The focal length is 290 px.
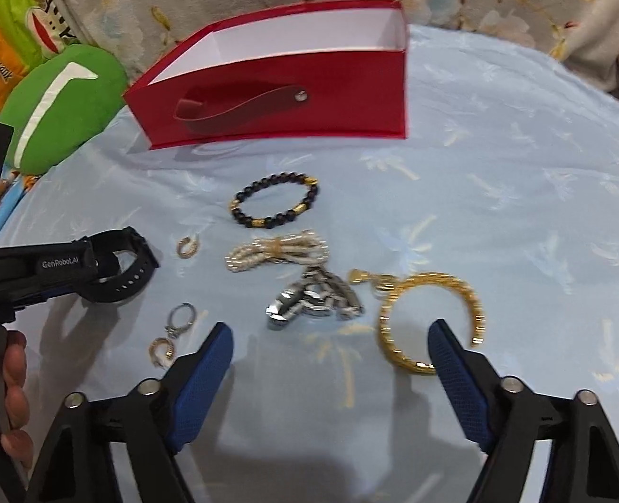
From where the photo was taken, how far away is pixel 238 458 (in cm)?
11.8

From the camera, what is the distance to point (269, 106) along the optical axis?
0.829ft

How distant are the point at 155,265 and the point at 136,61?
0.604 m

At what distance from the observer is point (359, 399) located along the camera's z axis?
0.130 m

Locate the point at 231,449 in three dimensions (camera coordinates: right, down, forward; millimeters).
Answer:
(-41, 100, 121)

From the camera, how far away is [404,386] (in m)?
0.129

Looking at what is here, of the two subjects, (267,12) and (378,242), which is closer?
(378,242)

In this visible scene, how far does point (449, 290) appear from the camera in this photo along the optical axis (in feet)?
0.516

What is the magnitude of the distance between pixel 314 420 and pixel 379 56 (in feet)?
0.834

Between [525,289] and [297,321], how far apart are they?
5.58 inches

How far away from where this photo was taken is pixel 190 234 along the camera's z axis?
0.219 meters

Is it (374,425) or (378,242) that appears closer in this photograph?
(374,425)

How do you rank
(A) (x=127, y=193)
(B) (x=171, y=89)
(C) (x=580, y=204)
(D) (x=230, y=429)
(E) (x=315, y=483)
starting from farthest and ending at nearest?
1. (A) (x=127, y=193)
2. (B) (x=171, y=89)
3. (C) (x=580, y=204)
4. (D) (x=230, y=429)
5. (E) (x=315, y=483)

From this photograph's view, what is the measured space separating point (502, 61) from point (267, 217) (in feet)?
1.513

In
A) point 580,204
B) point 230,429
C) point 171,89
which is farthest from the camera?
point 171,89

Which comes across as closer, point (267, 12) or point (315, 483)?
point (315, 483)

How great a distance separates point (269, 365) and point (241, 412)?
0.099ft

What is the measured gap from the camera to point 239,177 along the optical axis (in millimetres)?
255

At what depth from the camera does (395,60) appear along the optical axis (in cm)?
19.5

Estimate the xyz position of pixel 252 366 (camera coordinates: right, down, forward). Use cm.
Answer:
(-3.1, 6.2, 14.9)

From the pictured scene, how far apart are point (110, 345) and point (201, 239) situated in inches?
4.21

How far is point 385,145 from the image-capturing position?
25.6 centimetres

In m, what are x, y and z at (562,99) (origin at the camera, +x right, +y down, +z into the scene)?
(0.400, -0.248, 0.293)
